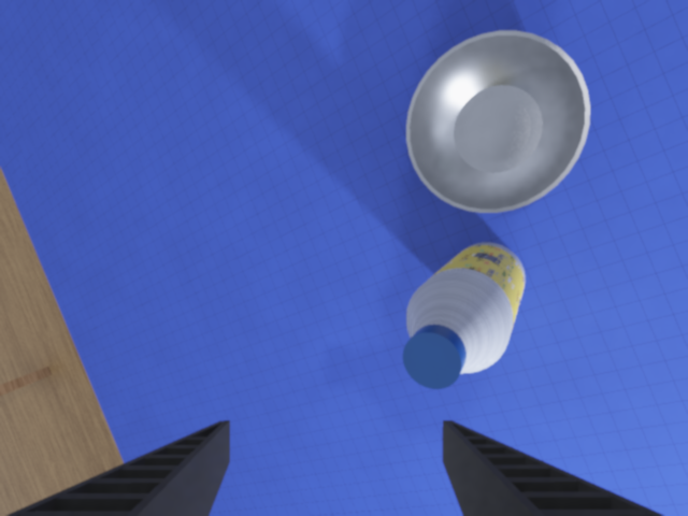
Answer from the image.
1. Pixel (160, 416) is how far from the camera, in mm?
It's 622 millimeters away.
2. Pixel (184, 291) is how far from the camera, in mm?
It's 556 millimeters away.
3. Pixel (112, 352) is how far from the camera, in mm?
It's 644 millimeters away.
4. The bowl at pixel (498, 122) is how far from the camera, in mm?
It's 357 millimeters away.
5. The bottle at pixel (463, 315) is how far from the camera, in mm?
It's 238 millimeters away.
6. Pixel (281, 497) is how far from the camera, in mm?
It's 546 millimeters away.
